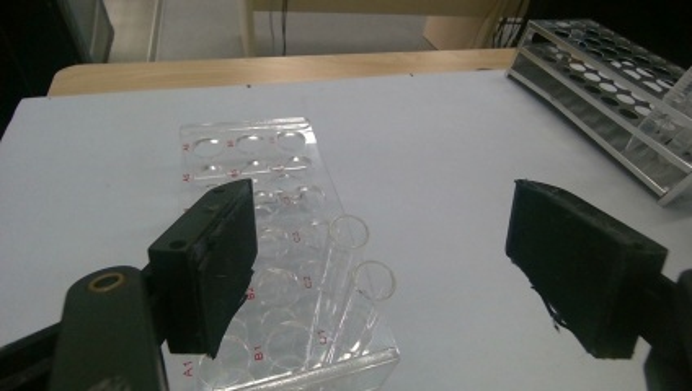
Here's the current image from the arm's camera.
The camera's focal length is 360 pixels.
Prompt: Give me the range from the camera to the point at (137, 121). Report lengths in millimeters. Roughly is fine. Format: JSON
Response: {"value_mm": 318}

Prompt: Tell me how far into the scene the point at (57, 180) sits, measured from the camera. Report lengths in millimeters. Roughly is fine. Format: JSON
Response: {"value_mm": 262}

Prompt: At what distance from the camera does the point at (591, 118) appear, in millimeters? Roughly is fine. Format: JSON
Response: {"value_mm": 388}

